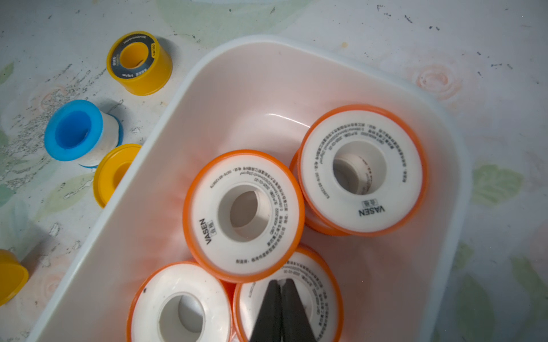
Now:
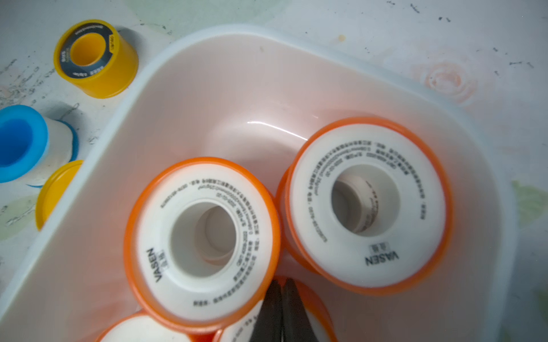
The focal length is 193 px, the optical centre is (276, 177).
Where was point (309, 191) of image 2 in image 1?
[316, 160]
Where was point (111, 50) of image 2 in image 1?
[153, 55]
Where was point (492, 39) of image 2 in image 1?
[476, 44]
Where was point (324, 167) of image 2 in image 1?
[327, 143]
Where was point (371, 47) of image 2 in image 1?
[370, 52]
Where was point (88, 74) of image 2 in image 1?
[134, 75]
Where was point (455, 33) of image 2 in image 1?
[443, 40]
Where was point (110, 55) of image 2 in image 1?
[152, 59]
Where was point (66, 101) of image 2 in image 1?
[112, 98]
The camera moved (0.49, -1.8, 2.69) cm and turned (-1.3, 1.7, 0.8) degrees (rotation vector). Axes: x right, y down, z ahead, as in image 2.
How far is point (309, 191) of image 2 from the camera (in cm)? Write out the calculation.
In image 1: (316, 160)
Lens distortion: small
Corrected for the turn = (316, 160) rotated by (1.3, -1.7, -0.8) degrees = (310, 155)
Parallax in y = 155 - 191 = -36 px
Pixels from centre = 155 - 177 = -22 px
Depth = (focal length × move down - pixels from centre × move ahead) / parallax = (193 × (-1.8) - (-22) × 2.69) / (-36) = (-347.4 - (-59.18)) / (-36) = -288.22 / (-36) = 8.0 cm
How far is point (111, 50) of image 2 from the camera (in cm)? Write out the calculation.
In image 1: (153, 55)
Lens distortion: small, but non-square pixels can throw off triangulation
Estimated depth ≈ 15.3 cm
